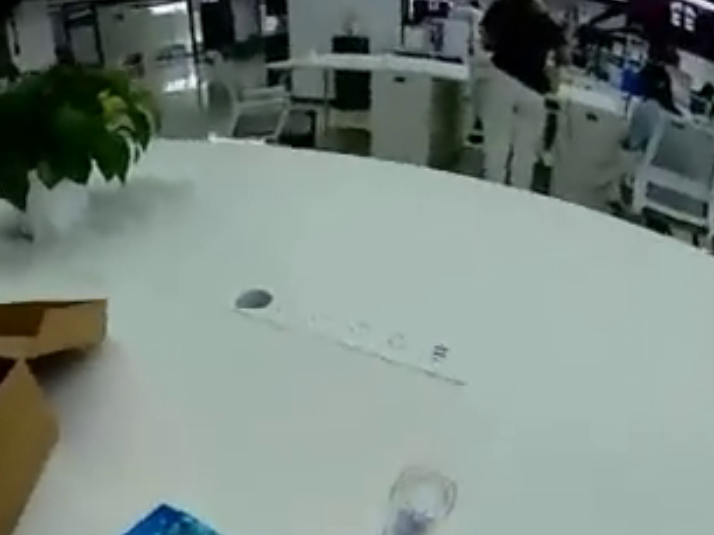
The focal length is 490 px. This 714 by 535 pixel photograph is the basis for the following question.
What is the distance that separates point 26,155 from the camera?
598 mm

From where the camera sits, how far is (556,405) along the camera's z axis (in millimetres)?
418

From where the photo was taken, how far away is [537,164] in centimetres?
265.4

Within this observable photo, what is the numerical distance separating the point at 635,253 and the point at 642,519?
536 mm

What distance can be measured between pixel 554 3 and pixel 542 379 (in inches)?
207.08

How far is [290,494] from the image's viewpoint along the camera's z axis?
32.1 cm

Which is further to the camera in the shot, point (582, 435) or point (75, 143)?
point (75, 143)

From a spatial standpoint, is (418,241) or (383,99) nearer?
(418,241)

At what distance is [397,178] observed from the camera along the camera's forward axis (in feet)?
3.051

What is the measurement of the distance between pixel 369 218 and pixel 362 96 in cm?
380.8

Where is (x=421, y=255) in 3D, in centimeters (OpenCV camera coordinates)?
(8.5, -1.7, 65.2)

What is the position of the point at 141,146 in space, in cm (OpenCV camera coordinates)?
(-35.3, -22.2, 77.1)

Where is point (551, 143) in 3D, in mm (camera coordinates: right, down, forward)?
(1102, -727, 2567)

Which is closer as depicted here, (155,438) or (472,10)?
(155,438)

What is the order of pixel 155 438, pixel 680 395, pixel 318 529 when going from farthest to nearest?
pixel 680 395, pixel 155 438, pixel 318 529

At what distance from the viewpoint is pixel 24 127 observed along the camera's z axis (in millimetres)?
581

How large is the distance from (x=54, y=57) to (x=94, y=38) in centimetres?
51.9

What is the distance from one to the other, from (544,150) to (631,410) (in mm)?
2449

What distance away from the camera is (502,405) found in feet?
1.362

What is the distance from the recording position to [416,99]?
2.945m

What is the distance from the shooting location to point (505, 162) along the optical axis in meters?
2.585

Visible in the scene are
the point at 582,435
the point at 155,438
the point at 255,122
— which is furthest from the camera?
the point at 255,122

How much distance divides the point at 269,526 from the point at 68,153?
0.611m
